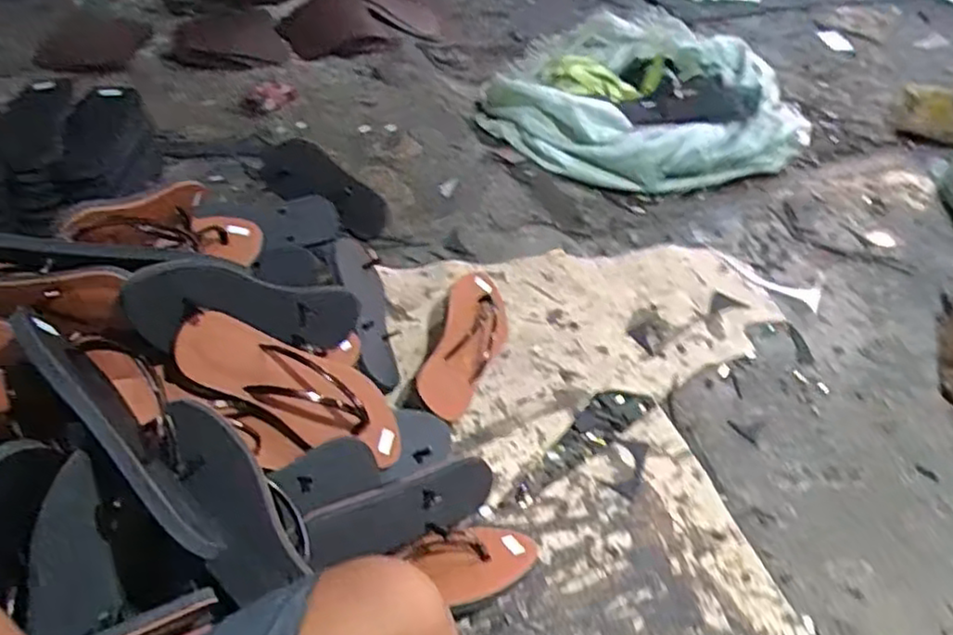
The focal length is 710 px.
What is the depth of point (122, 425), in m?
0.506
